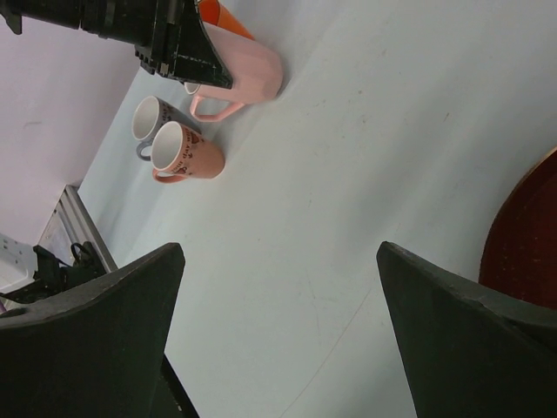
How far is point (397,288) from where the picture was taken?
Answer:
12.7 cm
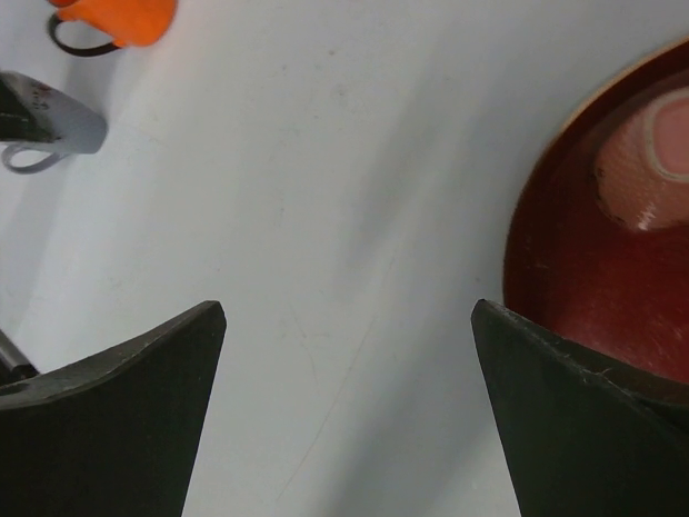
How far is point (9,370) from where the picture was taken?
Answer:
52.9 cm
